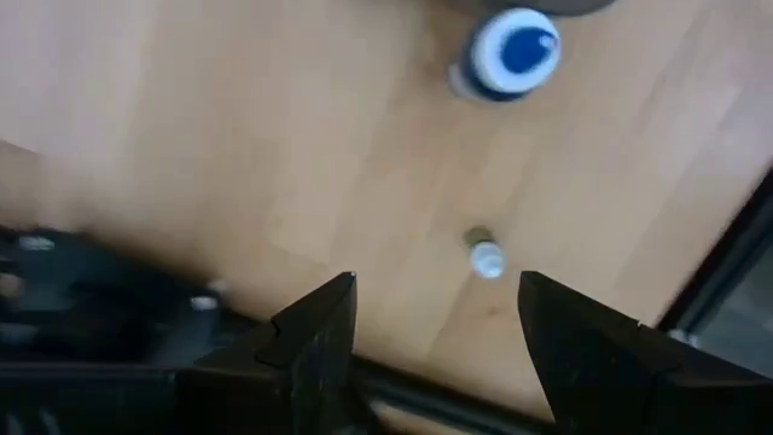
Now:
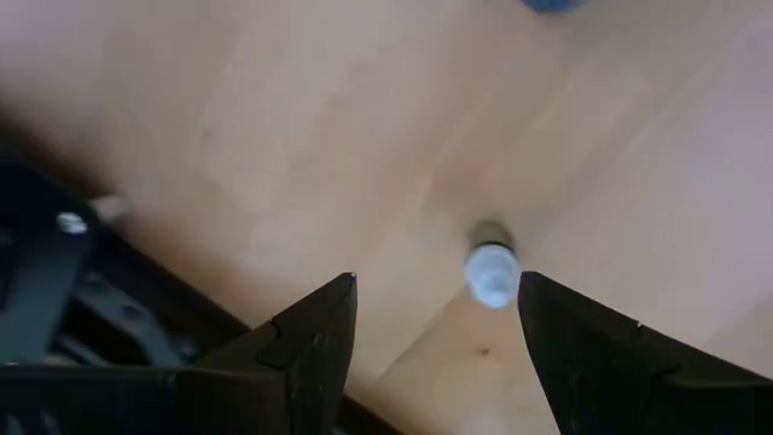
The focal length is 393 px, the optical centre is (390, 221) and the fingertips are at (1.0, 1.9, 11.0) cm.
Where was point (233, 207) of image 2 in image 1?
[305, 263]
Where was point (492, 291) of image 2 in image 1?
[489, 268]
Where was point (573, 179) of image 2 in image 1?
[520, 191]
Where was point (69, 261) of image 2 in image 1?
[203, 329]
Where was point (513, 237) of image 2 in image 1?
[495, 234]
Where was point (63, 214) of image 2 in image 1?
[195, 298]
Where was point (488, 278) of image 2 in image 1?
[485, 262]
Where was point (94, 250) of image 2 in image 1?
[220, 319]
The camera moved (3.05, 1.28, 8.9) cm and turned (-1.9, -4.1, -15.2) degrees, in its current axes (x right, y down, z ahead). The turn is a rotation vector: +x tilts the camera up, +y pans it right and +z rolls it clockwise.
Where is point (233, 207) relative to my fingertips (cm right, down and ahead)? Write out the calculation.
Match in image 1: (305, 263)
Lens distortion: small
With the camera's turn undone = (305, 263) rotated by (1.9, 4.1, 15.2) degrees = (328, 230)
Disparity in x = 328 - 233 = 95 px
Pixels from centre = 328 - 390 = -62 px
Depth = (focal length * move right - pixels from centre * move ahead) / disparity = (393 * 3.05 - (-62) * 8.9) / 95 = (1198.65 - (-551.8)) / 95 = 1750.45 / 95 = 18.4 cm
Right of the camera = (x - centre x) * depth / focal length = (233 - 390) * 18.4 / 393 = -7.4 cm
Down from the camera = (y - centre y) * depth / focal length = (207 - 221) * 18.4 / 393 = -0.7 cm
Offset = (right, down, depth) - fingertips = (-7.4, -0.7, 18.4) - (1.0, 1.9, 11.0) = (-8.4, -2.6, 7.4) cm
Would closing now pinch that exact spot? no
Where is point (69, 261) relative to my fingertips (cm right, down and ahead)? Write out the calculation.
Match in image 1: (203, 329)
Lens distortion: small
With the camera's turn undone = (203, 329) rotated by (1.9, 4.1, 15.2) degrees = (218, 265)
Disparity in x = 218 - 69 = 149 px
Pixels from centre = 218 - 390 = -172 px
Depth = (focal length * move right - pixels from centre * move ahead) / disparity = (393 * 3.05 - (-172) * 8.9) / 149 = (1198.65 - (-1530.8)) / 149 = 2729.45 / 149 = 18.3 cm
Right of the camera: about -15.2 cm
Down from the camera: about 1.9 cm
Offset = (right, down, depth) - fingertips = (-15.2, 1.9, 18.3) - (1.0, 1.9, 11.0) = (-16.2, 0.0, 7.3) cm
Would closing now pinch that exact spot? no
